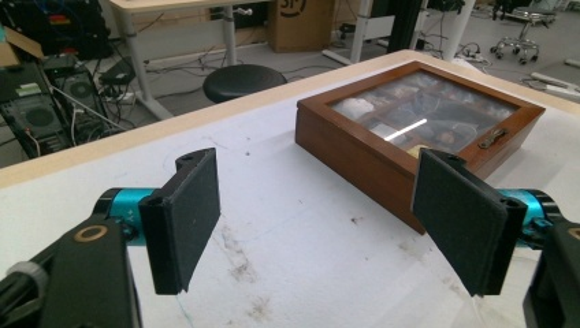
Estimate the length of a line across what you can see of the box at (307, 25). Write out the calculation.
Real size ~ 55.7 cm
Endpoints: (268, 25), (331, 25)
Size in pixels = 331 - 268 = 63 px
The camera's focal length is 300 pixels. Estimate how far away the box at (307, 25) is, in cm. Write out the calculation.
Depth = focal length * real size / size in pixels = 300 * 55.7 / 63 = 265.2 cm
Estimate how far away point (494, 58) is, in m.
2.817
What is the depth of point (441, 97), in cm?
40.8
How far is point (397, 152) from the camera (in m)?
0.286
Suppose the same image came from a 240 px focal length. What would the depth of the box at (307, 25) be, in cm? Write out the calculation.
Depth = focal length * real size / size in pixels = 240 * 55.7 / 63 = 212.2 cm
